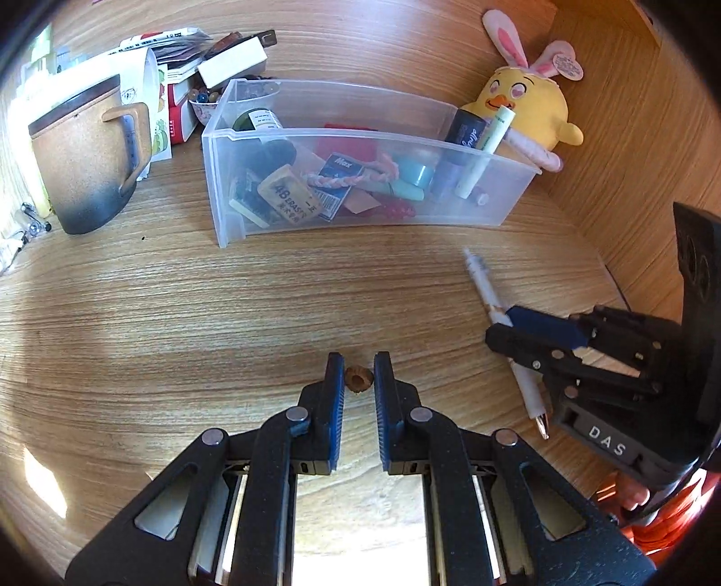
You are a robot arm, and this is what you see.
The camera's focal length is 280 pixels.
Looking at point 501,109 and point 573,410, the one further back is point 501,109.
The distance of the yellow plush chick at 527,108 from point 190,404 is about 439 mm.
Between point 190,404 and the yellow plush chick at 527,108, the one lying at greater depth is the yellow plush chick at 527,108.
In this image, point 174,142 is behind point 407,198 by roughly 31 mm.
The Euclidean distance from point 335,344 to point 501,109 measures 237 mm.
